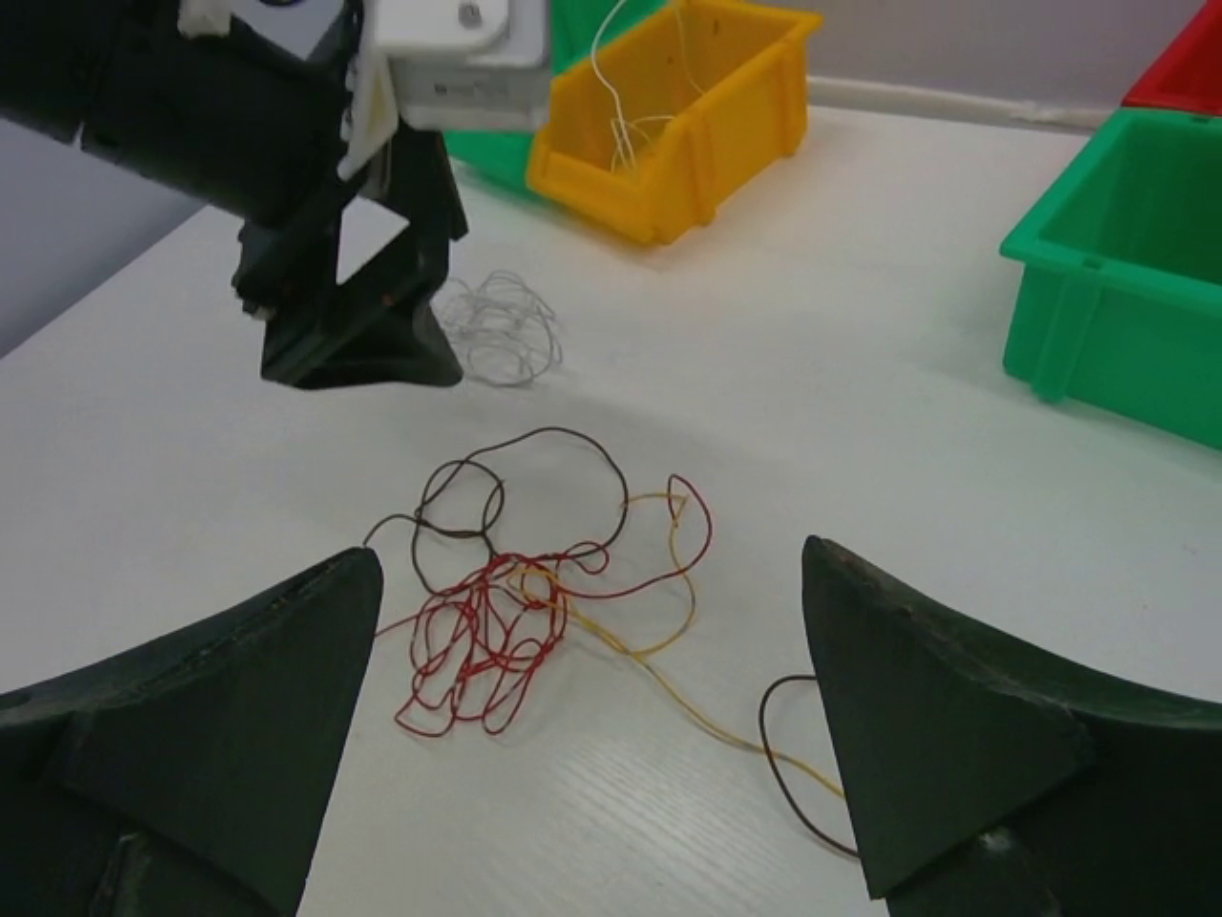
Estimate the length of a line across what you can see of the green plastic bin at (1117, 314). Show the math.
Actual size ~ 13.7 cm
Opposite edges: (1112, 117), (1112, 409)
Size in pixels = 409 - 117 = 292 px
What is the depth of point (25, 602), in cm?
42.0
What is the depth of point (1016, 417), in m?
0.35
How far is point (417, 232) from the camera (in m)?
0.23
